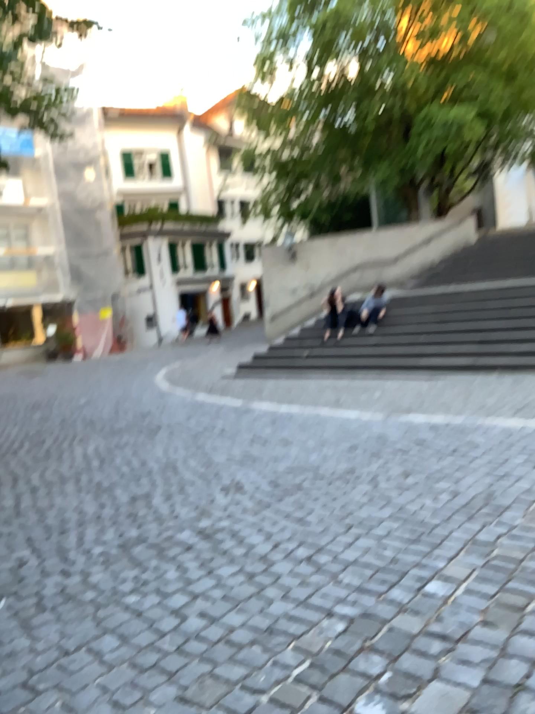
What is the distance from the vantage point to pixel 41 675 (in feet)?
7.84

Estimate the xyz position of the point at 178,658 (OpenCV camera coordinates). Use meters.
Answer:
(-0.35, 1.24, 2.39)

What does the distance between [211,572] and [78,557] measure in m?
0.95

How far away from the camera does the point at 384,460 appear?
4.91m

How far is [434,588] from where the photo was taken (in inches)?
107

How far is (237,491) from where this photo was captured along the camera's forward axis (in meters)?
4.48

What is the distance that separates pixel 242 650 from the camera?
2396 millimetres

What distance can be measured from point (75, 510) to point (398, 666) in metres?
2.99

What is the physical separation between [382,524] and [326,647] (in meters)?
1.26

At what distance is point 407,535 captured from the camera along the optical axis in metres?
3.33

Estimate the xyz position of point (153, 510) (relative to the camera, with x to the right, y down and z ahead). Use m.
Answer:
(-0.81, 1.15, 4.26)

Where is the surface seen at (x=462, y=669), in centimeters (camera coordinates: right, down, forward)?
(70, 114, 213)

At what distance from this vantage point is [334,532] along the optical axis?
3.46 m

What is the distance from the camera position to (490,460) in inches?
183

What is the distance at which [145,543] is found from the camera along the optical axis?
3.64 m

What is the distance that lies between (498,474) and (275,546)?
6.15 ft
